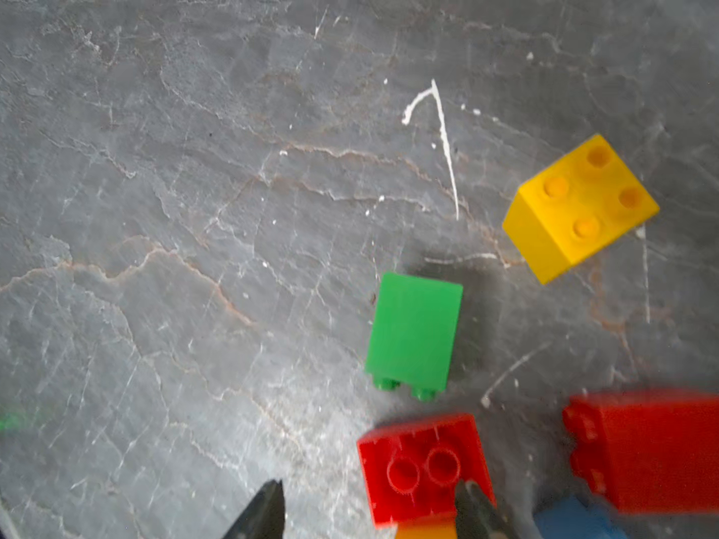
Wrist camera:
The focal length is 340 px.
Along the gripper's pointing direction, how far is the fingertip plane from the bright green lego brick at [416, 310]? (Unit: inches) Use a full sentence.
Ignoring sideways offset, the bright green lego brick at [416, 310] is ahead of the fingertips along the gripper's axis by 2.1 inches.
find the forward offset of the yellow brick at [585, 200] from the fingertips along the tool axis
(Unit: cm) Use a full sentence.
The along-axis distance from the fingertips to the yellow brick at [585, 200] works out to 5.5 centimetres.
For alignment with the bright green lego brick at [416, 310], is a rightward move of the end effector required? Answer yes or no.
yes
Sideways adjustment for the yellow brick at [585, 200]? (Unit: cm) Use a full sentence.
Laterally, the yellow brick at [585, 200] lies away from the gripper tips by 7.0 centimetres right.
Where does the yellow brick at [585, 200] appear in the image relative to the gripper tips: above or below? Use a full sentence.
In the image, the yellow brick at [585, 200] is above the gripper tips.
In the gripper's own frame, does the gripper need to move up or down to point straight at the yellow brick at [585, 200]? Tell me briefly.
Shift up.
